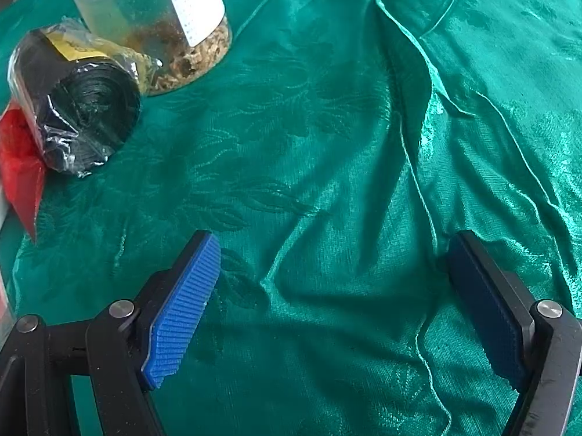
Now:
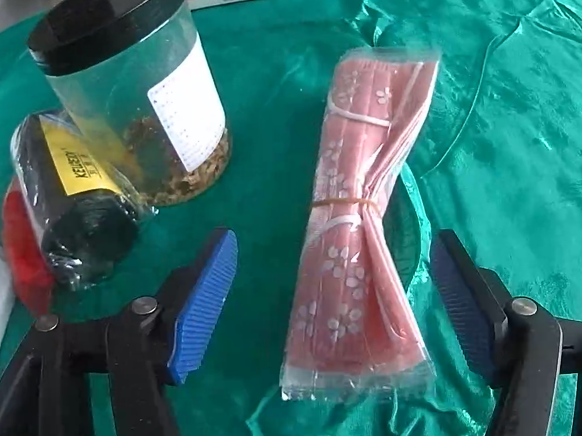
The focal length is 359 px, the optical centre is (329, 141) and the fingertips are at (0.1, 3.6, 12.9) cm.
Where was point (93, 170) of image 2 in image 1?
[95, 49]
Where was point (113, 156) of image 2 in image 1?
[117, 38]
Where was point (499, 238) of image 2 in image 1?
[506, 78]
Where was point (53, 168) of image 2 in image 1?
[53, 48]
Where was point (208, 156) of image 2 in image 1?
[209, 34]
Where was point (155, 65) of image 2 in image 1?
out of view
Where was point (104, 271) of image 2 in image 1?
[99, 157]
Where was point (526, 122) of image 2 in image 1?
[513, 0]
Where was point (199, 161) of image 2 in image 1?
[201, 37]
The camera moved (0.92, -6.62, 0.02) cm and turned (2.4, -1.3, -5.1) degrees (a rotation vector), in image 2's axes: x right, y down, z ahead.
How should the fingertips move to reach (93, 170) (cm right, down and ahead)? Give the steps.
Match in image 1: (95, 49)
Lens distortion: too large to triangulate
Depth by eye ≈ 15.2 cm
Right of the camera ≈ -11.9 cm
Down from the camera ≈ 1.4 cm
Offset = (right, down, depth) - fingertips = (-11.9, 1.4, 15.2) - (0.1, 3.6, 12.9) = (-12.0, -2.2, 2.3) cm
Would the fingertips close on that exact spot? no
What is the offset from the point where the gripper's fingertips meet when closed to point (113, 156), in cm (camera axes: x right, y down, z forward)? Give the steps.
Match in image 1: (117, 38)
Lens distortion: too large to triangulate
Depth by eye ≈ 15.9 cm
Right of the camera ≈ -11.0 cm
Down from the camera ≈ 0.8 cm
Offset = (right, down, depth) - fingertips = (-11.0, 0.8, 15.9) - (0.1, 3.6, 12.9) = (-11.1, -2.8, 3.0) cm
Would the fingertips close on that exact spot? no
